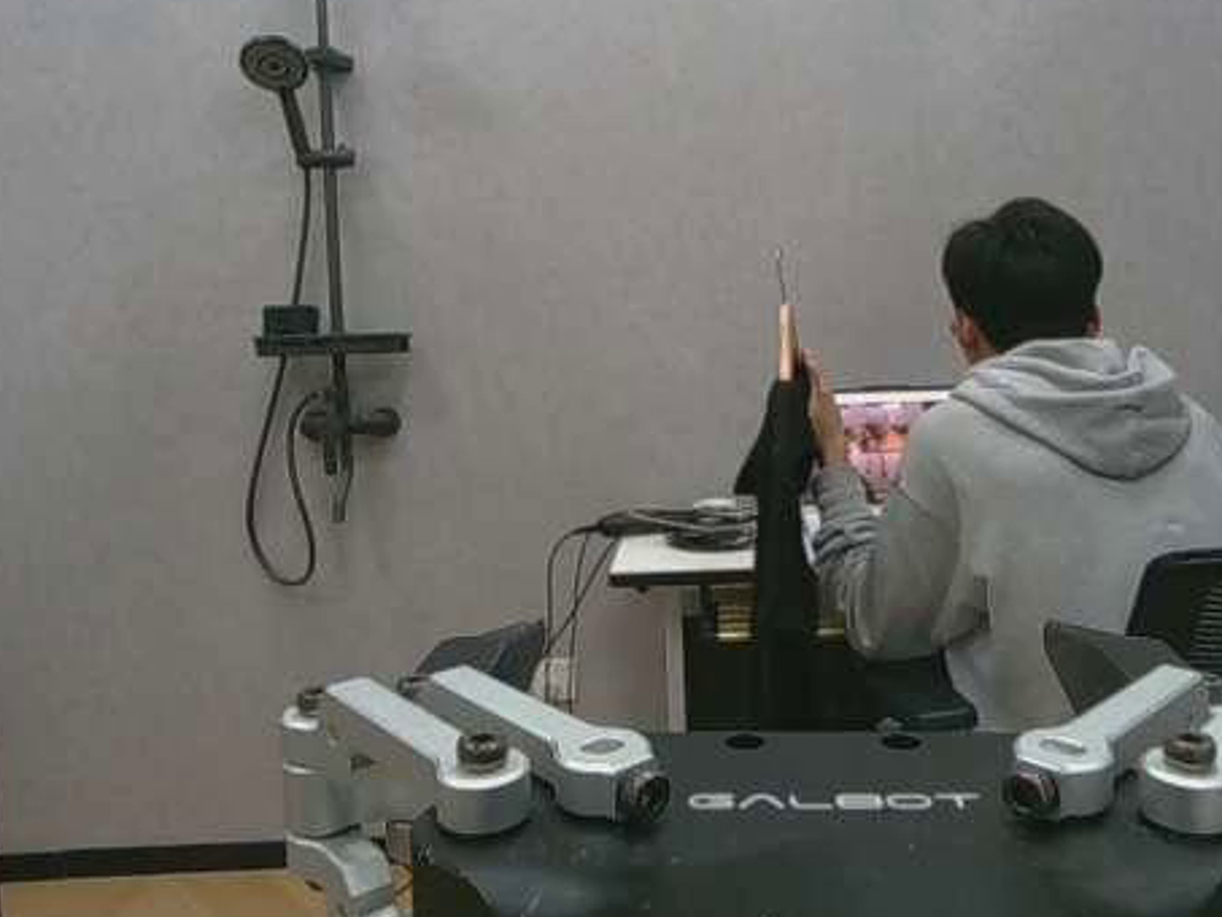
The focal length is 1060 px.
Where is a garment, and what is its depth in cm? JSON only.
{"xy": [1066, 470], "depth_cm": 116.4}
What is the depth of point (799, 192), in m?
2.217
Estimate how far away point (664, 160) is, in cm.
220.0
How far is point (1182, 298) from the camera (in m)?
2.266
